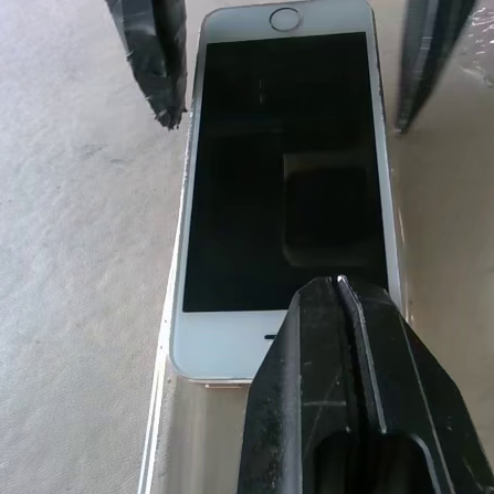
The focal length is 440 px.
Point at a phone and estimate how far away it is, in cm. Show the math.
Pixel: (286, 203)
Endpoints: (181, 196), (390, 186)
Apparent span = √((390 - 181)² + (196 - 186)²) = 209 px
Real span ≈ 5.4 cm
Distance = focal length × real span / apparent span = 440 × 5.4 / 209 = 11.4 cm
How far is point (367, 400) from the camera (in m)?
0.06
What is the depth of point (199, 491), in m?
0.09
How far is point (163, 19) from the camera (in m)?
0.11
